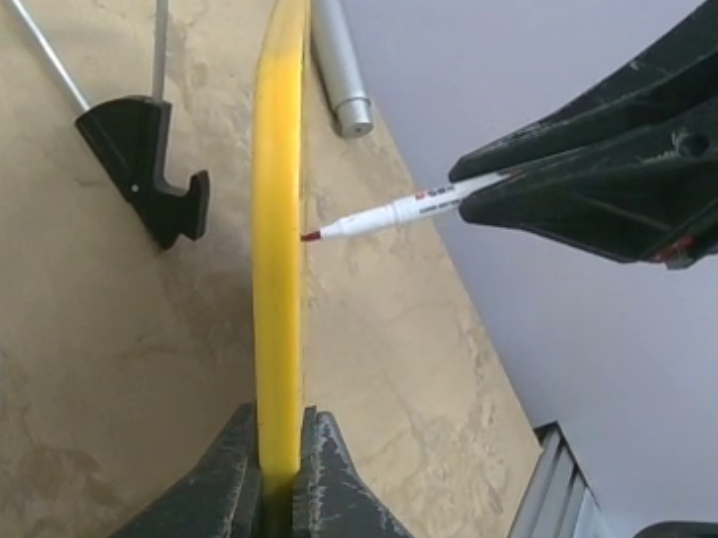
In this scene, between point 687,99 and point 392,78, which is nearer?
point 687,99

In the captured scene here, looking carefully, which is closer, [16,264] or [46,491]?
[46,491]

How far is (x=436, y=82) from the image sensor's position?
72.5 centimetres

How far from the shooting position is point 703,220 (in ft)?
0.957

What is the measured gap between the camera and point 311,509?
0.329 feet

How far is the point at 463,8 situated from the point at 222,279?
425 millimetres

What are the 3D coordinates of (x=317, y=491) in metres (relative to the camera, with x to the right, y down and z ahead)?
(-0.006, 0.031, 0.107)

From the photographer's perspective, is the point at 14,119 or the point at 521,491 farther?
the point at 521,491

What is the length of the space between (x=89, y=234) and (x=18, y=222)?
0.036 metres

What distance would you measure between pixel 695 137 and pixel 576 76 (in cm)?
44.2

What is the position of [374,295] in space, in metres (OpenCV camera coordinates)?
(0.011, 0.019, 0.540)

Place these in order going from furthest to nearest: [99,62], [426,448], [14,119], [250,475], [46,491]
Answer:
[426,448]
[99,62]
[14,119]
[46,491]
[250,475]

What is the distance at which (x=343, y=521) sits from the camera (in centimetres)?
9.6

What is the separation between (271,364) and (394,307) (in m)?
0.458

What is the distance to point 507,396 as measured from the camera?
68.9 centimetres

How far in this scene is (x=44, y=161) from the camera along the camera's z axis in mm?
319

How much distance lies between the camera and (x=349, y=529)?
94 millimetres

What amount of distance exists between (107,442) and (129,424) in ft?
0.049

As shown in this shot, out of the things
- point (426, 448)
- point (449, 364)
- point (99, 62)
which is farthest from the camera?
point (449, 364)

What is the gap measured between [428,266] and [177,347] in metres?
0.343

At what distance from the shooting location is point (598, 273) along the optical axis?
0.702 m

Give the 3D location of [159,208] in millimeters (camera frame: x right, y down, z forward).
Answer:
(-91, -27, 351)

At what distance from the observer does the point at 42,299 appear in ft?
0.940
